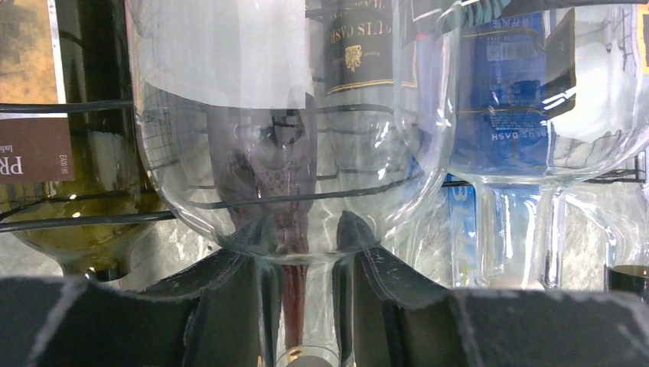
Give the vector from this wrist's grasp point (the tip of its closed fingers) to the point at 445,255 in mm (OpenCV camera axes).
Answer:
(123, 50, 169)

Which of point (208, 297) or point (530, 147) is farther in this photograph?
point (530, 147)

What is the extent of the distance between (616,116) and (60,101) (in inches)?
8.05

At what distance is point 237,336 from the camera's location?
8.3cm

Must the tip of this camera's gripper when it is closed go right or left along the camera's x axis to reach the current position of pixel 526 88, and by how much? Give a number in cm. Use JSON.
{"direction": "right", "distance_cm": 6.7}

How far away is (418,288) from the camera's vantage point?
0.072 metres

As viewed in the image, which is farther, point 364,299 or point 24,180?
point 24,180

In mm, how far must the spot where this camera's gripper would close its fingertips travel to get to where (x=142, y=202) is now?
93

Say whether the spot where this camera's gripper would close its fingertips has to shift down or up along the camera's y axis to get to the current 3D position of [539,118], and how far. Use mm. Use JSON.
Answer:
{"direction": "up", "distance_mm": 38}

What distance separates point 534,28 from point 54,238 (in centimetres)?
20.8

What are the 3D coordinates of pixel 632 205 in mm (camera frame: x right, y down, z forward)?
(394, 25, 417)

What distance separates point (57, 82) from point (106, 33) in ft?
0.104

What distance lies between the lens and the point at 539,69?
9.5 centimetres

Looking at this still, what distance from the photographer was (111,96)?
0.495 feet

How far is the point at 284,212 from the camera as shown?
9.8 centimetres

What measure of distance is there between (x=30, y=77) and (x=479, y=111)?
0.565 feet

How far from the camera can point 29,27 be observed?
0.131m

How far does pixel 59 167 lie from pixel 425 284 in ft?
0.504

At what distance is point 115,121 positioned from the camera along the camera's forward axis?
0.153 meters

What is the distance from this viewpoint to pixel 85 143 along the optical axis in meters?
0.145

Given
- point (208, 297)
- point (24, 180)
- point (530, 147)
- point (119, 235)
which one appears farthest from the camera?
point (119, 235)

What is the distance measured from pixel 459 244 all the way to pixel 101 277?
26.7 cm

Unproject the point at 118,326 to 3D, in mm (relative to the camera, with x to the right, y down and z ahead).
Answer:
(-25, 17, 40)

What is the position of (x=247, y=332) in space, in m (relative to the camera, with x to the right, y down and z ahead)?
(-0.022, 0.042, 0.094)

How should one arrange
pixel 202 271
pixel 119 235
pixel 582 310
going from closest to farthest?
pixel 582 310, pixel 202 271, pixel 119 235

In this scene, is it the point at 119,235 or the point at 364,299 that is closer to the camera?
the point at 364,299

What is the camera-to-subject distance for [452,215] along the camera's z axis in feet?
0.977
